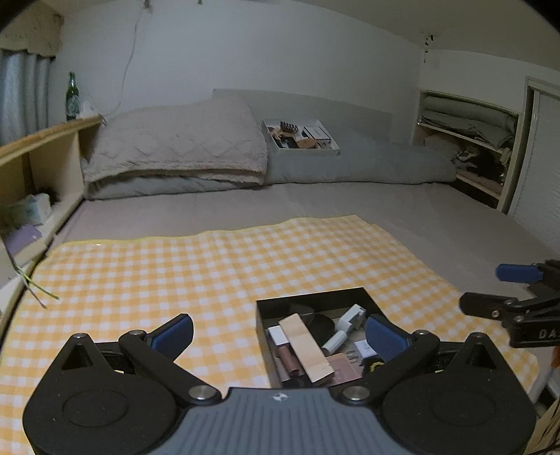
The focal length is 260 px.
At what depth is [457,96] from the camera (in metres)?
1.143

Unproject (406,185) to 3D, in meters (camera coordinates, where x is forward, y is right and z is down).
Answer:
(1.288, 0.700, -0.387)

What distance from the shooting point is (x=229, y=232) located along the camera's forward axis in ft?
2.341

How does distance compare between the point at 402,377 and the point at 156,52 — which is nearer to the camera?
the point at 402,377

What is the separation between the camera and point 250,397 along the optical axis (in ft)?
0.198

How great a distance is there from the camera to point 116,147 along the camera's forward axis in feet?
2.451

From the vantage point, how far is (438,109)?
4.379 ft

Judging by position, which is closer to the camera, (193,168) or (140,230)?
(140,230)

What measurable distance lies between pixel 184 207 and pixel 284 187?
1.409 feet

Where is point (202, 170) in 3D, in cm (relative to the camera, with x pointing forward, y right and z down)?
(92.1, -28.9, -32.2)

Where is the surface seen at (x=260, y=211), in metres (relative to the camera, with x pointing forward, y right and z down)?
(0.864, -0.062, -0.148)

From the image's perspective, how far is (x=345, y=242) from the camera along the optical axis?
0.716 meters

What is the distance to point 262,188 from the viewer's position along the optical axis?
1049 mm

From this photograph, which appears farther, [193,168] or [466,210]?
[466,210]

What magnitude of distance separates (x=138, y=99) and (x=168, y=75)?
182mm

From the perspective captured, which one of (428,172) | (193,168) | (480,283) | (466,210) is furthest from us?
(428,172)

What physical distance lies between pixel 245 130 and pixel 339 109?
72.6 cm

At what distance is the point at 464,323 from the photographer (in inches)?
18.33

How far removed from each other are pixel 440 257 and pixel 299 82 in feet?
3.700

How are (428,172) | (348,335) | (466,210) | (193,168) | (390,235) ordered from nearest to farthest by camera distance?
(348,335)
(390,235)
(193,168)
(466,210)
(428,172)

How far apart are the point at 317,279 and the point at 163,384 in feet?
1.721

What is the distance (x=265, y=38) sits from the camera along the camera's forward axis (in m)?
0.991

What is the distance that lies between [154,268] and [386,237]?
66.9 cm
